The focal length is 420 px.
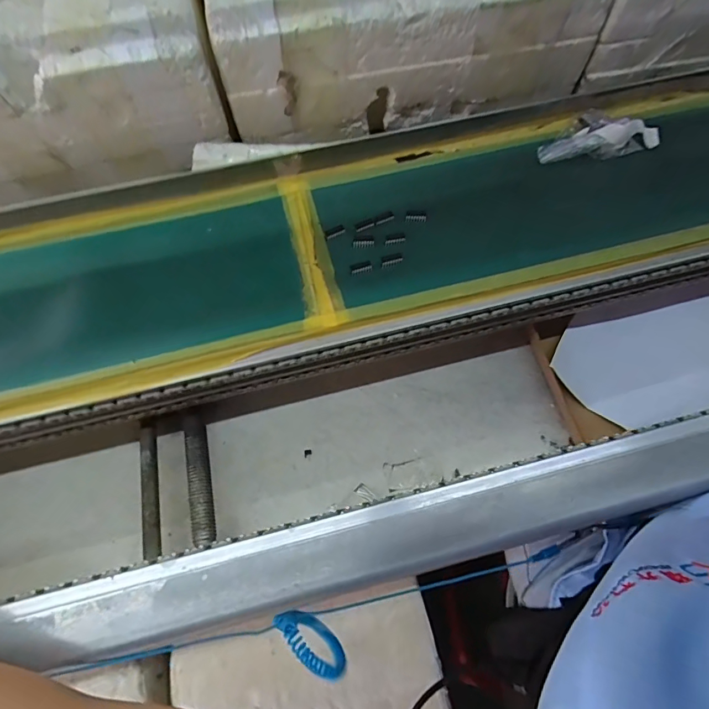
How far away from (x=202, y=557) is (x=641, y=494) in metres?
0.30

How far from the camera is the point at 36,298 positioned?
0.38m

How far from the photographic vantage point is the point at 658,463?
294mm

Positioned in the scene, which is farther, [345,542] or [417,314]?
[417,314]

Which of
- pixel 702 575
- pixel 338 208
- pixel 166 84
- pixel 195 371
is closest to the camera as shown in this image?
pixel 702 575

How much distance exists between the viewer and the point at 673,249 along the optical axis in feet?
1.22

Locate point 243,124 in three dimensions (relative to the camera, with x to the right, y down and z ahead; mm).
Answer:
(-139, -287, 522)

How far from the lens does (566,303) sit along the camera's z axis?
381 millimetres

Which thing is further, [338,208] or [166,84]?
[166,84]

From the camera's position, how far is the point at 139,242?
40.6 centimetres

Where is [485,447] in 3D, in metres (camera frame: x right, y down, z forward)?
(0.132, 0.093, 0.420)

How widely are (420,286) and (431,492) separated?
16.8 cm

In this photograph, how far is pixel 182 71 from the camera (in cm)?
44.3

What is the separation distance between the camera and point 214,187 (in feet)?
1.40

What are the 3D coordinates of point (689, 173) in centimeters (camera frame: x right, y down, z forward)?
(33.6, -18.2, 42.0)

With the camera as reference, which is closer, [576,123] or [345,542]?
[345,542]

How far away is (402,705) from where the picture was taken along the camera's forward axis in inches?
16.87

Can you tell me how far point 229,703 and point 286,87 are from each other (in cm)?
67.8

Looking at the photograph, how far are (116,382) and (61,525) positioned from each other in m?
0.18

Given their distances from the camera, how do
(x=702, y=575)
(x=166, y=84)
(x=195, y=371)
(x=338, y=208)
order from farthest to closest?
(x=166, y=84) → (x=338, y=208) → (x=195, y=371) → (x=702, y=575)

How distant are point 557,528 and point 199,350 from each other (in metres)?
0.29

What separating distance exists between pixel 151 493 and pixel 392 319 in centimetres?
26.4

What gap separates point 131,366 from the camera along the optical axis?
13.18 inches
